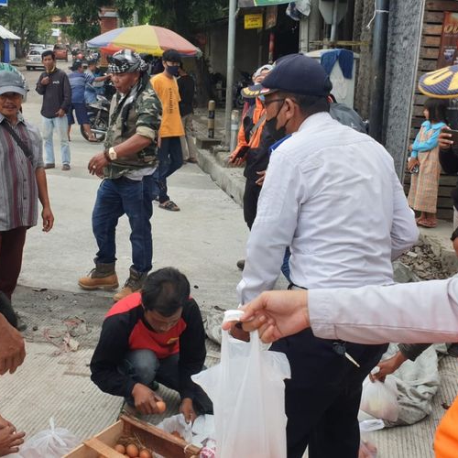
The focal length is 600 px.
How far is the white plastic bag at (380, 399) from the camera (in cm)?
309.4
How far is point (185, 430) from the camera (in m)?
3.02
